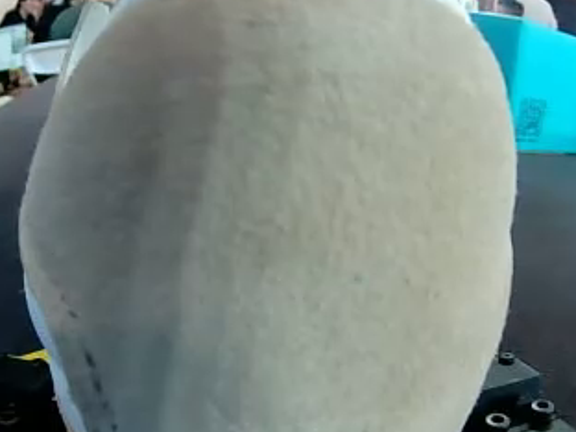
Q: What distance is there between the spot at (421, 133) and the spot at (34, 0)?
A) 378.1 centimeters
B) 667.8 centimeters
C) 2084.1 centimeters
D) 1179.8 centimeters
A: A)
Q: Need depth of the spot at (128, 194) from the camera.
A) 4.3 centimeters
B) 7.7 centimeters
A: A)
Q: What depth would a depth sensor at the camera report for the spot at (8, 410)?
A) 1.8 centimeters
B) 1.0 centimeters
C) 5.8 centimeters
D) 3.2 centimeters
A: C)
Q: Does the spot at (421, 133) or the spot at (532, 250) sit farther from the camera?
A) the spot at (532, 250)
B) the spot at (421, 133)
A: A)
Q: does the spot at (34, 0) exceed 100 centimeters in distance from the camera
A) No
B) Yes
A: B)
